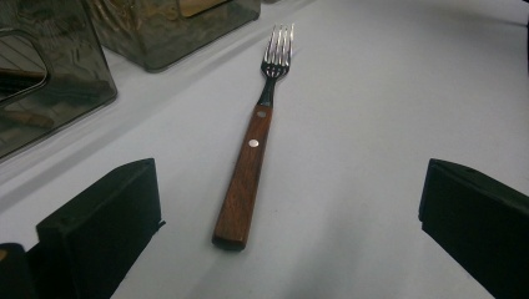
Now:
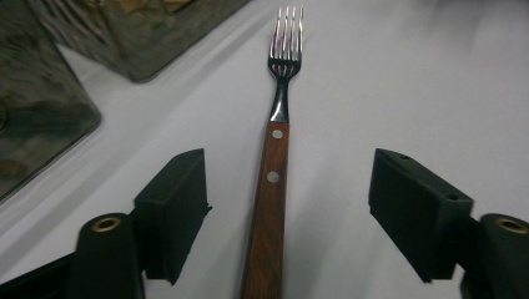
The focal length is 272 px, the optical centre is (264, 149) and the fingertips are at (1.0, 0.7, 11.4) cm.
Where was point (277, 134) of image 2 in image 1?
[262, 114]
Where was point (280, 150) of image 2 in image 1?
[262, 125]
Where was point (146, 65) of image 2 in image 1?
[160, 58]
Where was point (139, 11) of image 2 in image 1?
[159, 14]
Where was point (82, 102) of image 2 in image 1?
[105, 80]
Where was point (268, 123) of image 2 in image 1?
[255, 108]
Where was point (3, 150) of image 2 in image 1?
[38, 103]
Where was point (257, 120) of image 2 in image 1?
[246, 107]
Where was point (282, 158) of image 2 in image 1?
[263, 131]
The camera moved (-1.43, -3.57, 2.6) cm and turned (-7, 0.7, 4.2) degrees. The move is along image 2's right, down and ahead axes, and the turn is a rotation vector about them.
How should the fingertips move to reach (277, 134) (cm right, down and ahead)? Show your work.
Match in image 1: (262, 114)
Lens distortion: small
With the camera's turn undone = (262, 114) rotated by (7, -0.7, -4.2) degrees = (255, 80)
Shift in y = 80 − 134 = -54 px
Pixels from centre = 80 − 149 = -69 px
Depth = (focal length × move down − pixels from centre × move ahead) ÷ shift = (272 × (-3.57) − (-69) × 2.6) ÷ (-54) = (-971.04 − (-179.4)) ÷ (-54) = -791.64 ÷ (-54) = 14.7 cm
Right of the camera = (x − centre x) × depth ÷ focal length = (277 − 264) × 14.7 ÷ 272 = 0.7 cm
Down from the camera = (y − centre y) × depth ÷ focal length = (134 − 149) × 14.7 ÷ 272 = -0.8 cm
Offset = (right, down, depth) − fingertips = (0.7, -0.8, 14.7) − (1.0, 0.7, 11.4) = (-0.3, -1.5, 3.3) cm
Between the fingers? no
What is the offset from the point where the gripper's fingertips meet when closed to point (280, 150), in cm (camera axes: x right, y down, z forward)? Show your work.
Match in image 1: (262, 125)
Lens distortion: small
With the camera's turn undone = (262, 125) rotated by (7, -0.7, -4.2) degrees = (256, 91)
Shift in y = 91 − 150 = -59 px
Pixels from centre = 91 − 149 = -58 px
Depth = (focal length × move down − pixels from centre × move ahead) ÷ shift = (272 × (-3.57) − (-58) × 2.6) ÷ (-59) = (-971.04 − (-150.8)) ÷ (-59) = -820.24 ÷ (-59) = 13.9 cm
Right of the camera = (x − centre x) × depth ÷ focal length = (280 − 264) × 13.9 ÷ 272 = 0.8 cm
Down from the camera = (y − centre y) × depth ÷ focal length = (150 − 149) × 13.9 ÷ 272 = 0.1 cm
Offset = (right, down, depth) − fingertips = (0.8, 0.1, 13.9) − (1.0, 0.7, 11.4) = (-0.2, -0.6, 2.5) cm
Between the fingers? no
